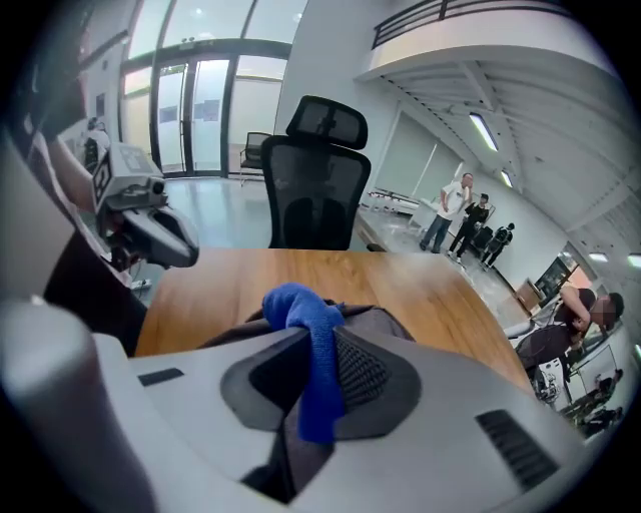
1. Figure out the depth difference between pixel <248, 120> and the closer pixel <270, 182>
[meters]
1.70 metres
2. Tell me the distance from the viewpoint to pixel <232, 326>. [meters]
0.22 metres
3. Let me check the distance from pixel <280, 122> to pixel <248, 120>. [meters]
0.73 metres
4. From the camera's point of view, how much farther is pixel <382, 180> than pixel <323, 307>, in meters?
3.53 metres
